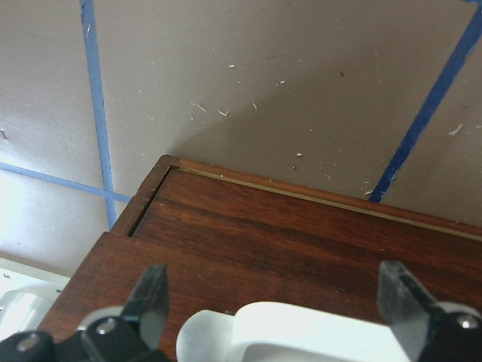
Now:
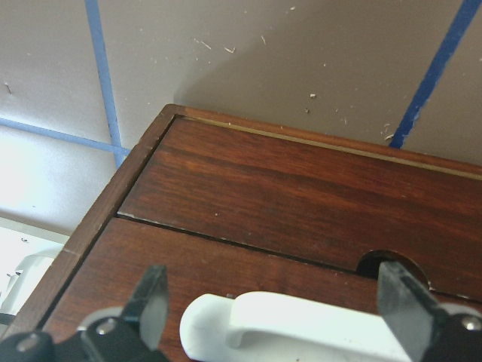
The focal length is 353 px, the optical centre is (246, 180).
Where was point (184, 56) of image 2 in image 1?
[180, 115]
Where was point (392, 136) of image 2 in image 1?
[371, 192]
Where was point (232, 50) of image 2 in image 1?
[225, 114]
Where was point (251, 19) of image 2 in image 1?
[244, 88]
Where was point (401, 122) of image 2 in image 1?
[379, 180]
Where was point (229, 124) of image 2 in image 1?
[221, 176]
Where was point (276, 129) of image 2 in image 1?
[265, 182]
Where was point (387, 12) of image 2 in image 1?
[366, 89]
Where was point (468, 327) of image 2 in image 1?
on the gripper
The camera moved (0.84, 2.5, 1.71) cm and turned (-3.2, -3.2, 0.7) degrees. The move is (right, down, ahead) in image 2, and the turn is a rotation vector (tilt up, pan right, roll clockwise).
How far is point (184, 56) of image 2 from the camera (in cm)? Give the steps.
Same point in image 1: (180, 115)
Lens distortion: small
Corrected for the turn = (180, 115) rotated by (3.2, 3.2, -0.7) degrees = (199, 96)
Shift in y = 96 - 56 = 40 px
Pixels from centre = 96 - 180 = -84 px
Depth = (focal length * move down - pixels from centre * move ahead) / shift = (353 * 2.5 - (-84) * 1.71) / 40 = (882.5 - (-143.64)) / 40 = 1026.14 / 40 = 25.7 cm
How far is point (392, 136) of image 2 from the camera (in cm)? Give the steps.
Same point in image 1: (371, 192)
Lens distortion: small
Corrected for the turn = (371, 192) rotated by (3.2, 3.2, -0.7) degrees = (394, 171)
Shift in y = 171 - 136 = 35 px
Pixels from centre = 171 - 180 = -9 px
Depth = (focal length * move down - pixels from centre * move ahead) / shift = (353 * 2.5 - (-9) * 1.71) / 35 = (882.5 - (-15.39)) / 35 = 897.89 / 35 = 25.7 cm
